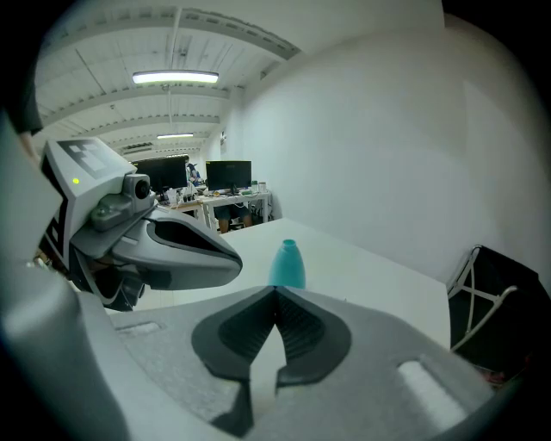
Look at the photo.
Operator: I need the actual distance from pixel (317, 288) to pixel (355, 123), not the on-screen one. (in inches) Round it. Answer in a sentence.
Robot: Pixel (317, 288) and pixel (355, 123) sit about 47 inches from each other.
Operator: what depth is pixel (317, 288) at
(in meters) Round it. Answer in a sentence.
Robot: Seen from the camera, pixel (317, 288) lies at a depth of 0.29 meters.
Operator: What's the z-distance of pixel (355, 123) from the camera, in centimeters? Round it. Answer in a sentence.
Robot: In this image, the depth of pixel (355, 123) is roughly 81 centimeters.
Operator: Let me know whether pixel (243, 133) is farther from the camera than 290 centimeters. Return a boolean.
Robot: false
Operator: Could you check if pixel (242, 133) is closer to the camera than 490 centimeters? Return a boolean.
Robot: true
